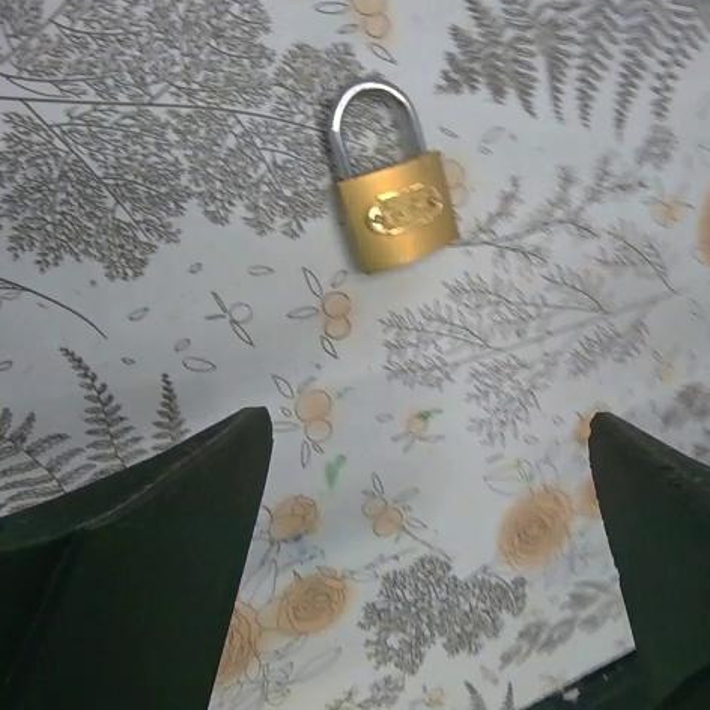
Tip to tip, the brass padlock measures about 5.9cm.
